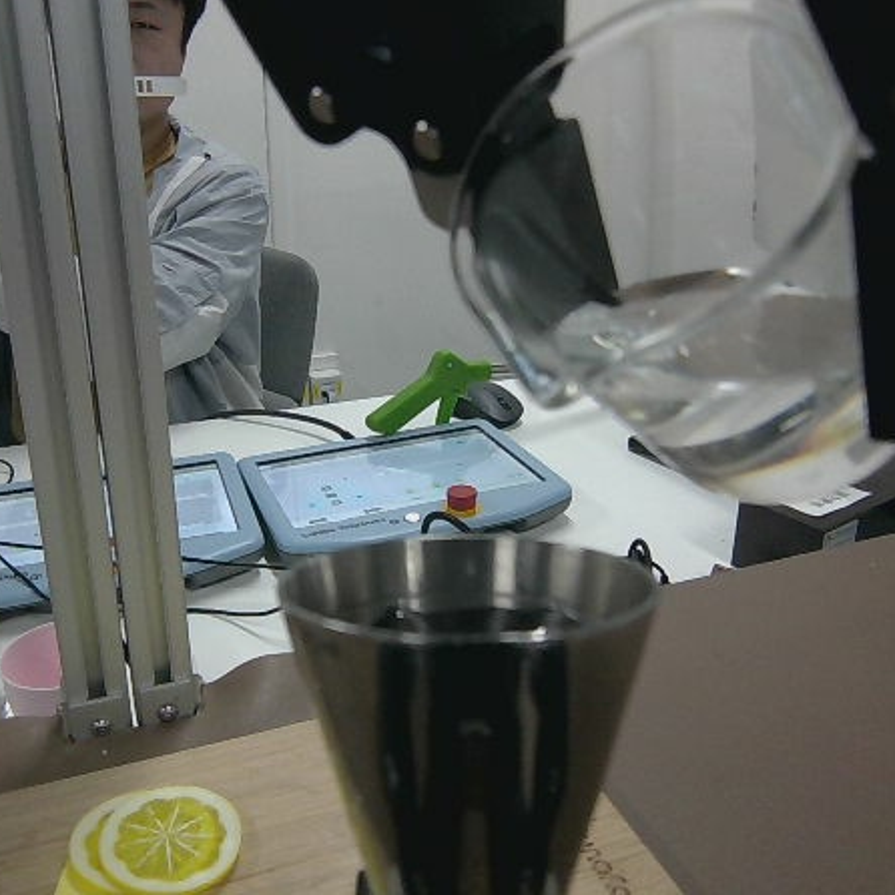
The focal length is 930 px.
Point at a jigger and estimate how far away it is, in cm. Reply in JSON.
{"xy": [470, 663], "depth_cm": 9.6}
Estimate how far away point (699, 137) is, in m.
0.132
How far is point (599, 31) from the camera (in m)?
0.129
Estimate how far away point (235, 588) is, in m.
0.798
